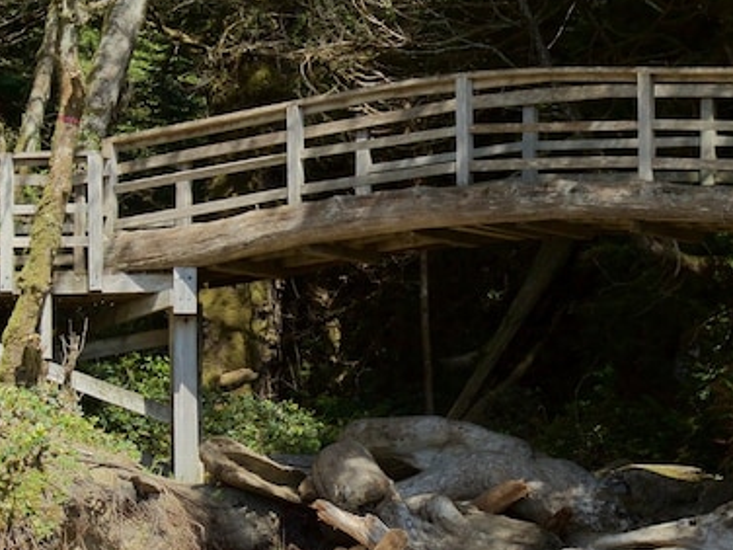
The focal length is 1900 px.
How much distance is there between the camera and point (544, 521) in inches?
586

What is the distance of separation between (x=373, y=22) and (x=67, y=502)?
7481mm

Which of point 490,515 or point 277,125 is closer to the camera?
point 490,515

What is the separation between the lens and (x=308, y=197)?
785 inches

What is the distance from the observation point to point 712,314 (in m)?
18.9

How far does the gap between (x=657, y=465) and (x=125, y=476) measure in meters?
4.80

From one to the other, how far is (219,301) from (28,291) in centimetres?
395

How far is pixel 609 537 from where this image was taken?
14143 mm

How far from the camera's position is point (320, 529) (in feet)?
51.4

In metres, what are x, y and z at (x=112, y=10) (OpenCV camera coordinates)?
(-2.63, -2.73, 19.99)

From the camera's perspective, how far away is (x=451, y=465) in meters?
15.7

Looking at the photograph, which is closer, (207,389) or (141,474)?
(141,474)

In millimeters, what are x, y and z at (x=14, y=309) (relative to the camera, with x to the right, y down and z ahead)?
(-3154, 311, 17207)

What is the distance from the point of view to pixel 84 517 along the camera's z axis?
1438 cm

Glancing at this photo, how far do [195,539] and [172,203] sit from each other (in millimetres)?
6911

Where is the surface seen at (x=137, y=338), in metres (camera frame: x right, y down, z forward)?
(-2.22, 0.62, 18.53)

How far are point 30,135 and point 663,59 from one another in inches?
266

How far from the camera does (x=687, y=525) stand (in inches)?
543

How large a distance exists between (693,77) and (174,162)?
4923 millimetres

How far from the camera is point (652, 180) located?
50.9ft
